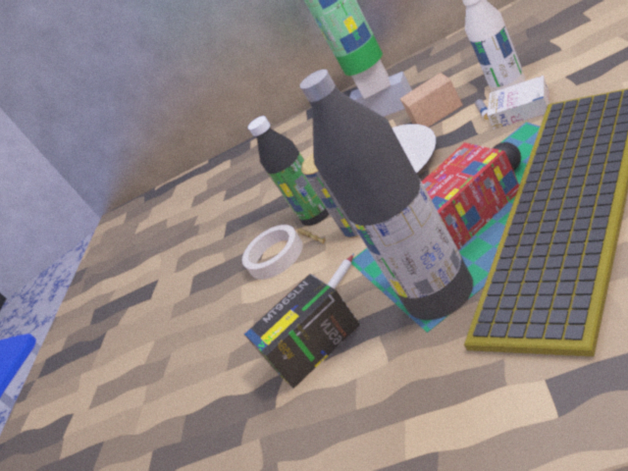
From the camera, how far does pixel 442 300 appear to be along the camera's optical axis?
0.742 meters

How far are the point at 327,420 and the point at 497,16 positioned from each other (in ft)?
2.140

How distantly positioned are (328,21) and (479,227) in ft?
1.524

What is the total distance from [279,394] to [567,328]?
0.348m

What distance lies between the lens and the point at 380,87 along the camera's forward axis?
116.4 centimetres

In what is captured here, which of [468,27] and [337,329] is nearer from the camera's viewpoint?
[337,329]

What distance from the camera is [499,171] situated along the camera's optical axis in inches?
32.49

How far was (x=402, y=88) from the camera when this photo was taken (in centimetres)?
116.4

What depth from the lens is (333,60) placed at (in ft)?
4.463

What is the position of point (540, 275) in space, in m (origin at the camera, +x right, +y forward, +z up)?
(0.244, 0.708, -0.043)

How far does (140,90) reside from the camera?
4.588 ft

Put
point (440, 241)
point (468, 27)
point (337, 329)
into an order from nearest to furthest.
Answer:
point (440, 241) → point (337, 329) → point (468, 27)

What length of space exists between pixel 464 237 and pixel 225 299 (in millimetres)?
396

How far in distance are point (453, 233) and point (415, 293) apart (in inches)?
4.68

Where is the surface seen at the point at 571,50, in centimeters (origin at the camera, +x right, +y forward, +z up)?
(41.1, 104.8, 29.5)

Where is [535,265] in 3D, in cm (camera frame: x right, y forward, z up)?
(24.3, 72.2, -3.3)

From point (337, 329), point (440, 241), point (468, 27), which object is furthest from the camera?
point (468, 27)

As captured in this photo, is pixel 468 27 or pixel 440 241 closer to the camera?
pixel 440 241

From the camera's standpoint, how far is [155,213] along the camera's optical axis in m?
1.424

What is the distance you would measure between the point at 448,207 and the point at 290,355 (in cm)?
26.3

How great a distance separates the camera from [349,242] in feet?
3.166

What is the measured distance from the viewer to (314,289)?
31.76 inches
